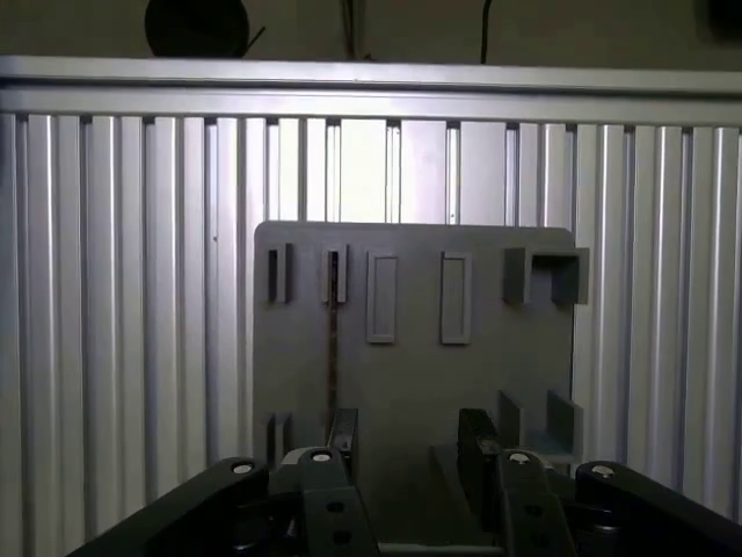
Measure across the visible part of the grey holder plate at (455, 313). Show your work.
Real span: about 20.6 cm
Opposite edges: (254, 380), (570, 386)
Apparent span = sqrt((570 - 254)^2 + (386 - 380)^2) = 316 px
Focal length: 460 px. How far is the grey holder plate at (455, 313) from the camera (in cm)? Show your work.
Depth = focal length * real span / apparent span = 460 * 20.6 / 316 = 30.0 cm
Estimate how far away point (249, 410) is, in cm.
30.1
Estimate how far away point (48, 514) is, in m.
0.299
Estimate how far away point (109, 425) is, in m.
0.298
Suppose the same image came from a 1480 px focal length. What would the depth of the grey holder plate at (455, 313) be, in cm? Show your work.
Depth = focal length * real span / apparent span = 1480 * 20.6 / 316 = 96.5 cm
